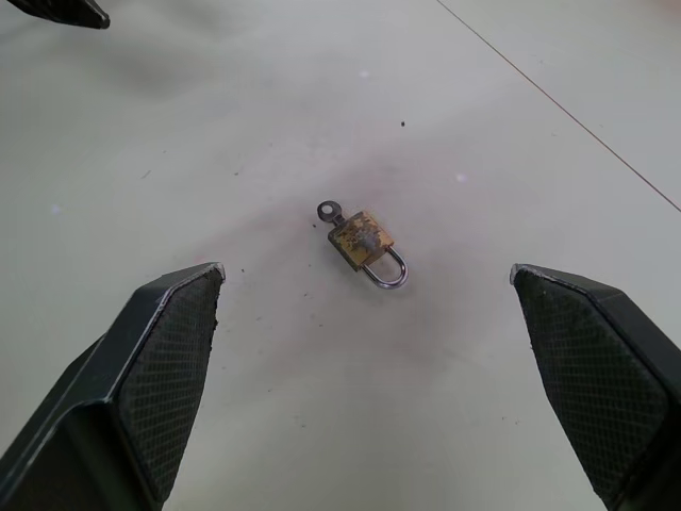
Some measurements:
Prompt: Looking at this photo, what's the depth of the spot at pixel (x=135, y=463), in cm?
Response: 6.1 cm from the camera.

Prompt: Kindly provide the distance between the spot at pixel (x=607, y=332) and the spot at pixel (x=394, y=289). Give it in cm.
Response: It's about 12.5 cm.

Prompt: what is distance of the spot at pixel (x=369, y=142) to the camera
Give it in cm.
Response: Its depth is about 24.0 cm.

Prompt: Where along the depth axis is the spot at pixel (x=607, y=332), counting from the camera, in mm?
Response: It's 68 mm away.

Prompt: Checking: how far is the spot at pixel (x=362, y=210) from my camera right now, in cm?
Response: 21.6 cm.

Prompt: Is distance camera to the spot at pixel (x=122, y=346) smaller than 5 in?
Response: Yes

